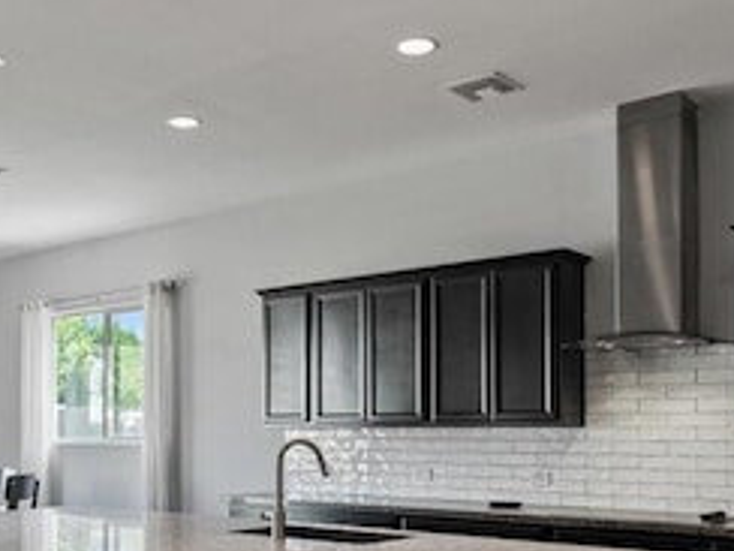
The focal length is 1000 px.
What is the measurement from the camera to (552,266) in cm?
516

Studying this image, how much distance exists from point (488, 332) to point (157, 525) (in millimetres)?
2167

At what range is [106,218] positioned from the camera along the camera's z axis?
292 inches

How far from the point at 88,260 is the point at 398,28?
16.1ft

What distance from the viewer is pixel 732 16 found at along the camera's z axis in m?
4.02

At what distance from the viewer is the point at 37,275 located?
344 inches

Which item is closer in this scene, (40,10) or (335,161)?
(40,10)

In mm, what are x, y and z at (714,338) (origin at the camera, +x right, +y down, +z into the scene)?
(1637, 320, 4902)

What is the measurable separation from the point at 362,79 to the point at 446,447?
2.26 m

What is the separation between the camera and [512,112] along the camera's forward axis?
5.12m

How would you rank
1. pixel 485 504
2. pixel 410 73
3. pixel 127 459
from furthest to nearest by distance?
pixel 127 459 → pixel 485 504 → pixel 410 73

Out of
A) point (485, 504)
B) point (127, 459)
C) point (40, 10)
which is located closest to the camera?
point (40, 10)

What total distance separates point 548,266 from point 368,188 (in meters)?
1.62

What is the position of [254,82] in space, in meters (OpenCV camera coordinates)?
(-0.52, -0.85, 4.64)

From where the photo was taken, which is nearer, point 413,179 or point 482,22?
point 482,22

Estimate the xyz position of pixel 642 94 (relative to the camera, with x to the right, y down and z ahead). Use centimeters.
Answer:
(125, -81, 488)

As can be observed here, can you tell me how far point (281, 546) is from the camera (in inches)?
128

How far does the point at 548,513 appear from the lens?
190 inches

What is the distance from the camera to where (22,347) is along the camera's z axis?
28.4ft

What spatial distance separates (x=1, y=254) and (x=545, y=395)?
5688 mm

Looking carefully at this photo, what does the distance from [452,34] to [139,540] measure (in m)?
2.30

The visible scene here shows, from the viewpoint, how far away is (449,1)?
12.5ft

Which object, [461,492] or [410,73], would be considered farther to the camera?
[461,492]
